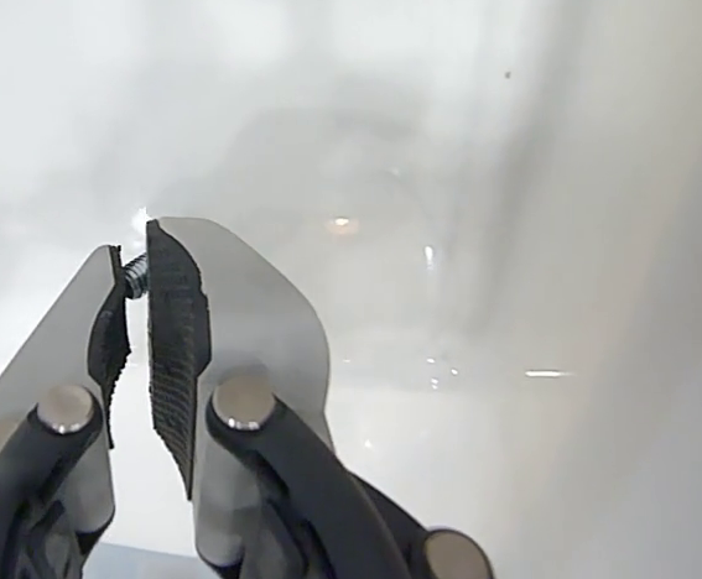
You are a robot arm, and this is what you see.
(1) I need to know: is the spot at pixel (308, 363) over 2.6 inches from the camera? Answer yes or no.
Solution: Yes.
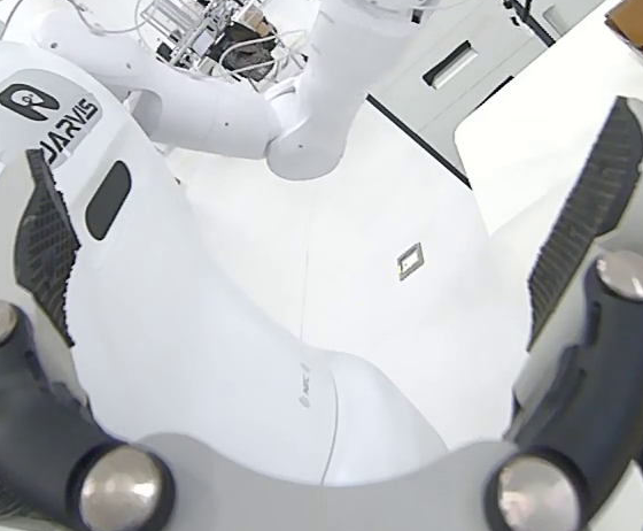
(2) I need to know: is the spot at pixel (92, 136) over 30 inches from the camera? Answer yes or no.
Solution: No.
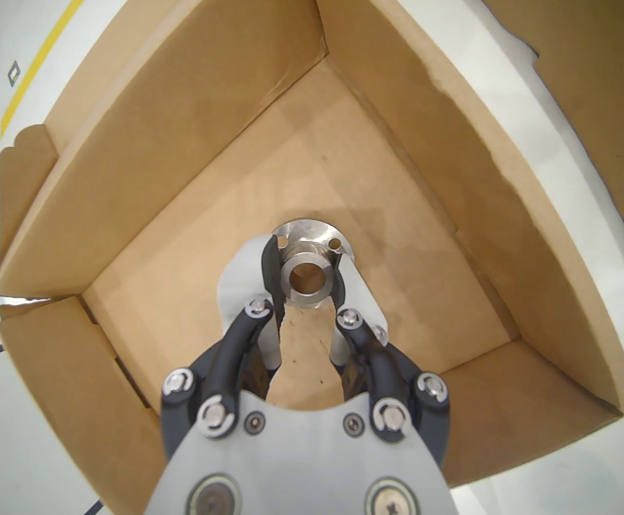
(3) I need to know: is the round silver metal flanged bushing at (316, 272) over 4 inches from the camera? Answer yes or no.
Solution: Yes.
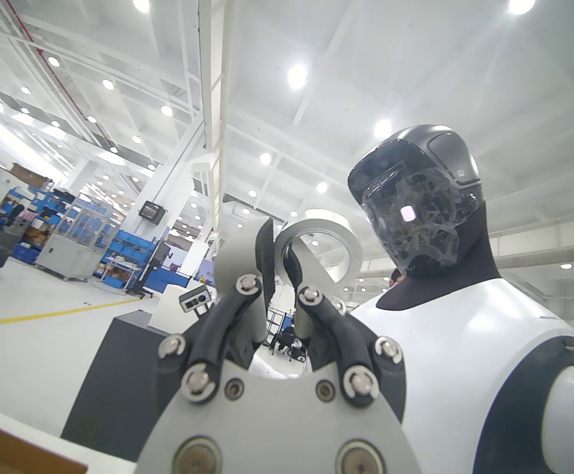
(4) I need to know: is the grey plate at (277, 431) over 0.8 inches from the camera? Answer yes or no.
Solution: Yes.
